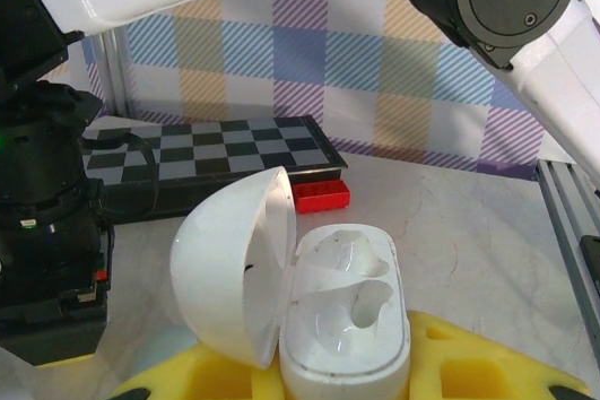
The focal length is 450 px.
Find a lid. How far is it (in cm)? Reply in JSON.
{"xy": [233, 248], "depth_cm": 6.1}
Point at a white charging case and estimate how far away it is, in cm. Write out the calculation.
Location: (325, 296)
Endpoints: (209, 198), (398, 398)
Size in the image = sqrt((398 - 209)^2 + (398 - 198)^2) = 275 px
Real size ≈ 4.2 cm
Depth = focal length * real size / size in the image = 450 * 4.2 / 275 = 6.9 cm
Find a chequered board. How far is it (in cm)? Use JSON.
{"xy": [231, 149], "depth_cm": 57.0}
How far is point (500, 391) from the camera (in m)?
0.066
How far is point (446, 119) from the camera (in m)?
0.704
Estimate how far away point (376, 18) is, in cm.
66.2
